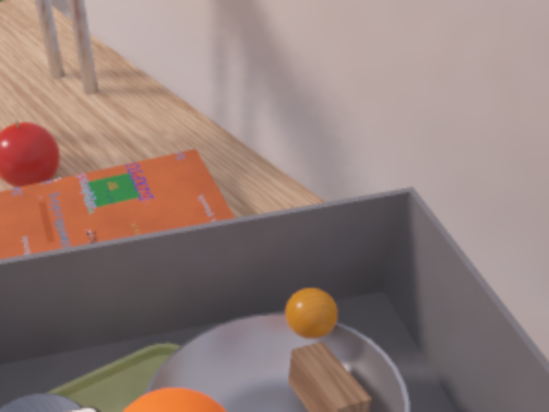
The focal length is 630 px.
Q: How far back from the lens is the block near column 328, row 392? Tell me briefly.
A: The camera is 42.0 centimeters from the block near column 328, row 392.
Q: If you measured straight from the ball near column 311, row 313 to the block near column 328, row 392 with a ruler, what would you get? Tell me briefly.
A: 6.3 centimeters or so.
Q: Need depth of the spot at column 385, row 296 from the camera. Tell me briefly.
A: Its depth is about 59.7 centimeters.
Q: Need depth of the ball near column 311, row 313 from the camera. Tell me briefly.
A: 46.2 centimeters from the camera.
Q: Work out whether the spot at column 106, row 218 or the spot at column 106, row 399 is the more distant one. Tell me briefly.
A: The spot at column 106, row 218 is more distant.
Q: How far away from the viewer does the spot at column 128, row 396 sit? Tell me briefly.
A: It's about 48.8 centimeters away.
